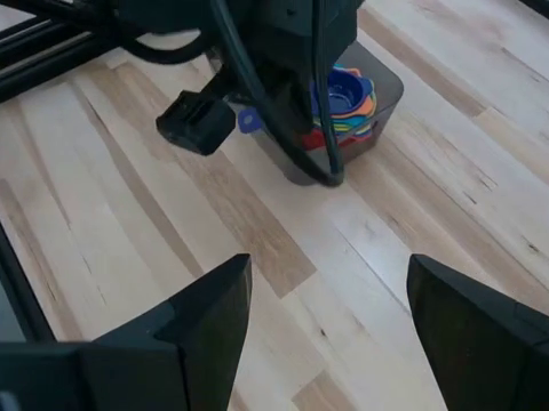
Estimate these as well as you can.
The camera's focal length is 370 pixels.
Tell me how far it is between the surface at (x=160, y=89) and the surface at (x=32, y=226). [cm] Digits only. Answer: 21.6
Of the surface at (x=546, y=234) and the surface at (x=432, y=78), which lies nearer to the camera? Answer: surface at (x=546, y=234)
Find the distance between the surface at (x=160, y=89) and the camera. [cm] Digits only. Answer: 47.8
